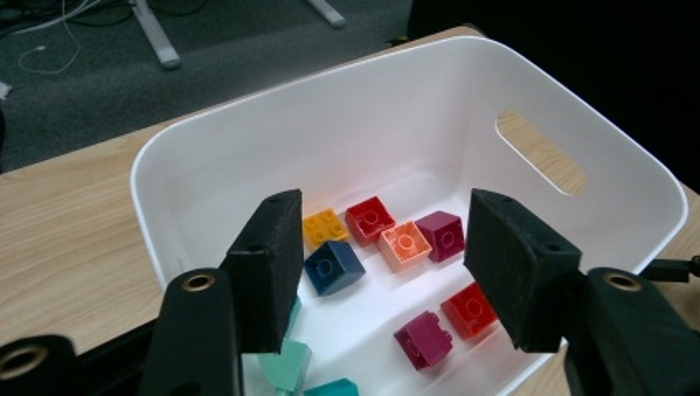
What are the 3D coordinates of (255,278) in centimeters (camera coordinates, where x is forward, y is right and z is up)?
(7.2, -1.9, -1.6)

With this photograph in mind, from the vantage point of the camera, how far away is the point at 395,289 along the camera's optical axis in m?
0.296

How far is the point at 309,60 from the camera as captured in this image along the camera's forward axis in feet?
4.819

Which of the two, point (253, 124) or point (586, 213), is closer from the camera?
point (253, 124)

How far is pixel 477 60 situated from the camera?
270mm

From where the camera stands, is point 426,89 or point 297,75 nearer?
point 426,89

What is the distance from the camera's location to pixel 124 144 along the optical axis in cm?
35.2

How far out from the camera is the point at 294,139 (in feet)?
0.790

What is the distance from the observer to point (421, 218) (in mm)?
323

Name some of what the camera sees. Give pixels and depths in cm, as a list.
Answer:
- yellow brick [324, 226]: 29.8 cm
- red brick [368, 220]: 31.4 cm
- navy brick [332, 268]: 27.6 cm

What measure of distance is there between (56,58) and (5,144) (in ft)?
1.386

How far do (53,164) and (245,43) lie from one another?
1.316 m

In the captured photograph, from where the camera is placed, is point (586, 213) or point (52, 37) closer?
point (586, 213)

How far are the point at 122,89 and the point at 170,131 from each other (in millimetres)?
1336

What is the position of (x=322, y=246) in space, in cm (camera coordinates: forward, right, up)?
(28.3, -2.2, -3.8)

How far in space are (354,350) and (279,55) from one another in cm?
141.9

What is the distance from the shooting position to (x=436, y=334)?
0.253m

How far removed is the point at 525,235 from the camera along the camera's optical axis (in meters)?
0.078
